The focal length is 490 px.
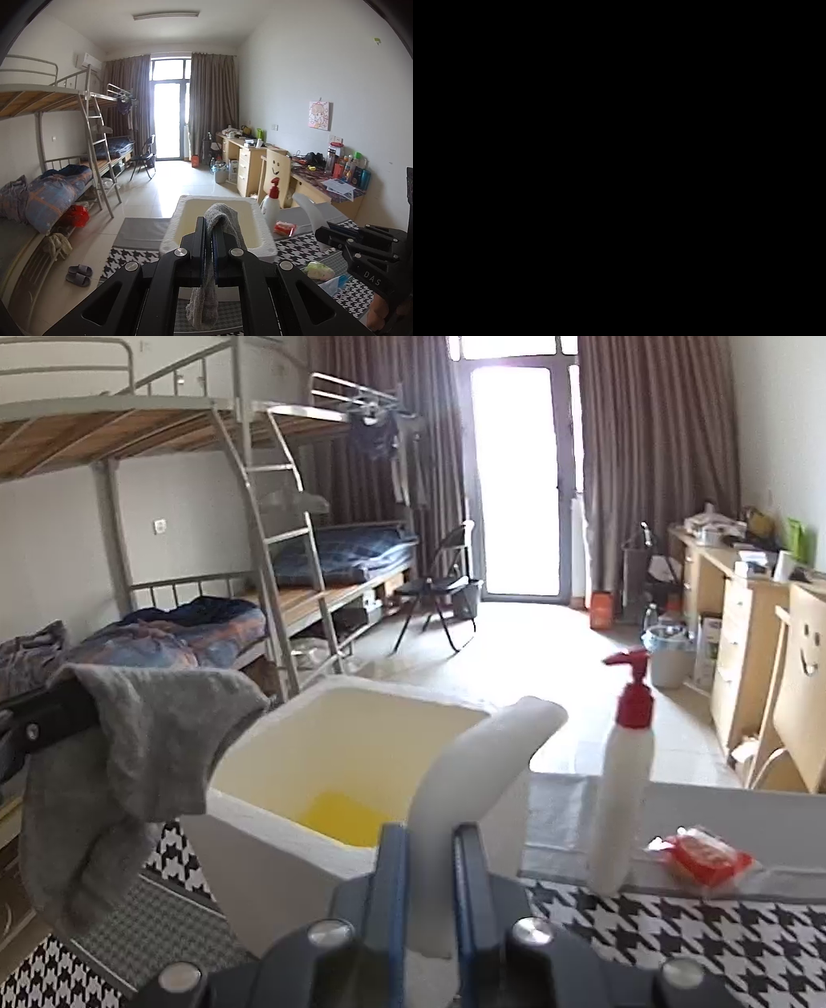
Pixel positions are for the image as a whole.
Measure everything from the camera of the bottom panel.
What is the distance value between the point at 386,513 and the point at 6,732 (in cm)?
399.2

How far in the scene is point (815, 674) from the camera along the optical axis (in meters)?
0.86

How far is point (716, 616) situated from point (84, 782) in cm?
272.7

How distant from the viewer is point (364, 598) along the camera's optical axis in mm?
3278

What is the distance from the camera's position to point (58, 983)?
0.901ft

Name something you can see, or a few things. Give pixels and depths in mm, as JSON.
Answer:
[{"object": "houndstooth-covered table", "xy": [788, 936], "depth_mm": 265}, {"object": "red packet", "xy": [705, 857], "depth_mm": 345}, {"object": "sock", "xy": [137, 768], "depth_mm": 163}, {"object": "white foam strip", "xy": [475, 759], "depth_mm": 136}, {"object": "box", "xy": [266, 848], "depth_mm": 222}, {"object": "white pump bottle", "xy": [624, 783], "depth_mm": 318}]

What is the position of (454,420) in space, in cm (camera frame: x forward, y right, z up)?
(344.9, 30.9, 195.0)

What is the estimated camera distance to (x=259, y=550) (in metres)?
1.80

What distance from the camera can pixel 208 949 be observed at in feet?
1.09

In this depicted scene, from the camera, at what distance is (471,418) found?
3529 millimetres

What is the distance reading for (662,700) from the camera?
7.454 feet

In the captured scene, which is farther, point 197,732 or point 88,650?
point 88,650

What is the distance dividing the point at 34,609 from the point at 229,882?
2.39 m

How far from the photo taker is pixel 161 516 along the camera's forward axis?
8.460 ft

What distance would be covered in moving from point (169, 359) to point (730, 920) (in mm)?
3535

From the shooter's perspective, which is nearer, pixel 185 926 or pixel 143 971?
pixel 143 971

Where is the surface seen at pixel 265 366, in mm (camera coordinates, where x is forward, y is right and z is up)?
(3230, -1174, 2433)

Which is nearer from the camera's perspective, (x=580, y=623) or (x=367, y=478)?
(x=580, y=623)
